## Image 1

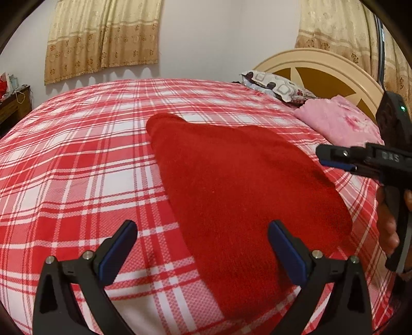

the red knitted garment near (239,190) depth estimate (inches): 6
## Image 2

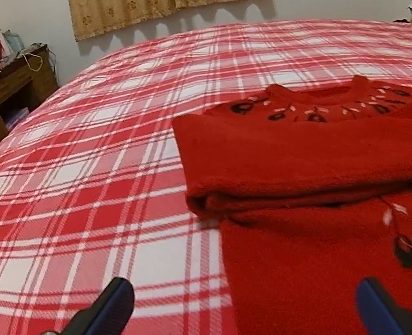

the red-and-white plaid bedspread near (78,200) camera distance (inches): 10
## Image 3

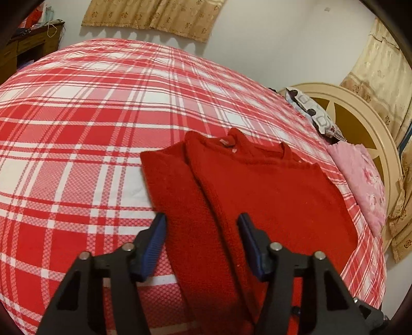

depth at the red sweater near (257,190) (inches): 6
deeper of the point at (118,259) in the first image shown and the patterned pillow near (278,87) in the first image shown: patterned pillow near (278,87) in the first image shown
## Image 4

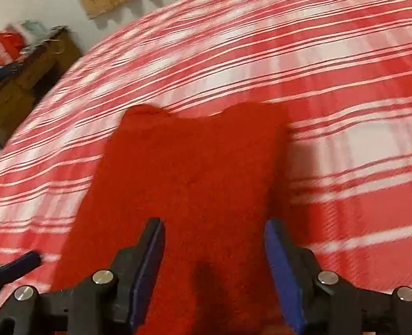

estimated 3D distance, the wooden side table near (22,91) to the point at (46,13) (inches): 38
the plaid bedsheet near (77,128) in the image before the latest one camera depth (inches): 5
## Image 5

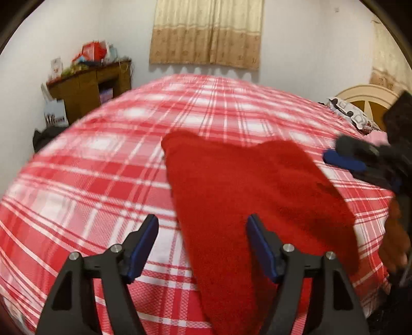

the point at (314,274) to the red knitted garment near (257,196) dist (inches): 4
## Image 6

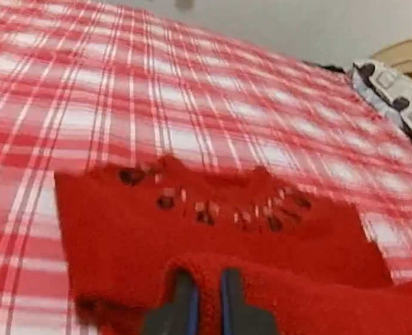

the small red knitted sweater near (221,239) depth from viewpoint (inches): 14
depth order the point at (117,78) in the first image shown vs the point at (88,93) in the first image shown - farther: point at (117,78) in the first image shown
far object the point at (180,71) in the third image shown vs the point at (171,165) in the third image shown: point at (180,71) in the third image shown
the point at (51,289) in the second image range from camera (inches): 7
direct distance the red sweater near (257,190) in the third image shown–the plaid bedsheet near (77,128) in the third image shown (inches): 8
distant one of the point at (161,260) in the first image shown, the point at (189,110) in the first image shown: point at (189,110) in the first image shown
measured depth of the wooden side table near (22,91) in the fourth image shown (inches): 70
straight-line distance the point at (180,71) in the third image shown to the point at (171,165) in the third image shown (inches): 14
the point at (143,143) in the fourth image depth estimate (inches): 11
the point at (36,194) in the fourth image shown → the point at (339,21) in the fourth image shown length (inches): 24
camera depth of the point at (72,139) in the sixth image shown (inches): 16
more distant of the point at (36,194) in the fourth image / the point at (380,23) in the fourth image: point at (36,194) in the fourth image
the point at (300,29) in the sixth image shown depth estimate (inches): 78
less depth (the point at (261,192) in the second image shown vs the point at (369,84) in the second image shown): point at (261,192) in the second image shown
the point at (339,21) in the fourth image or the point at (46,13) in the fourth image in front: point at (339,21) in the fourth image
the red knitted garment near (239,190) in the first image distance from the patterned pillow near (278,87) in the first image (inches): 34
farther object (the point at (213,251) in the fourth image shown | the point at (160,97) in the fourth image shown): point at (160,97) in the fourth image shown
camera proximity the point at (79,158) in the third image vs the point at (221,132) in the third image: point at (79,158) in the third image
